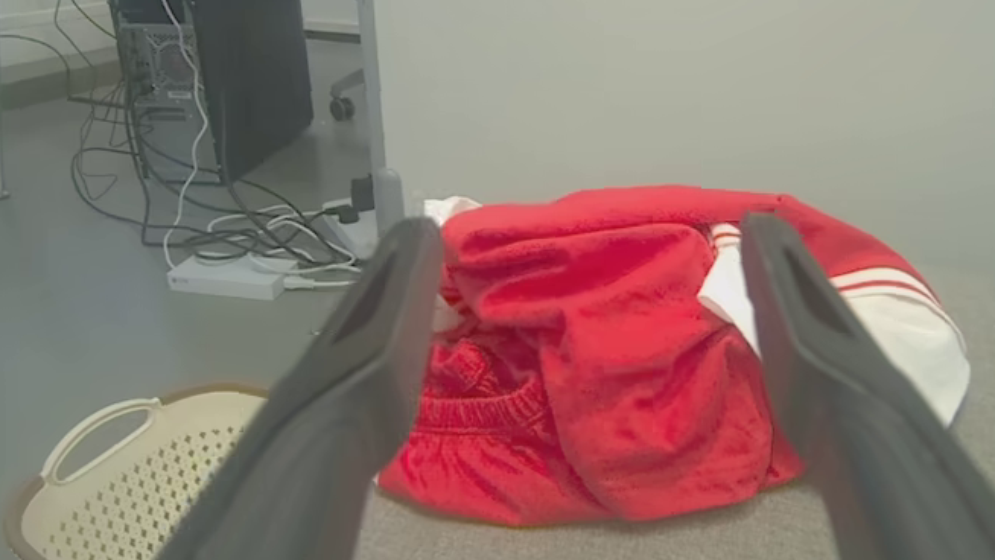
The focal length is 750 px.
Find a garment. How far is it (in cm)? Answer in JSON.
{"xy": [594, 416], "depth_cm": 28.3}
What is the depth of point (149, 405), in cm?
71.2
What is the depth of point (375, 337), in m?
0.081
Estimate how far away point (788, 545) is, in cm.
28.0
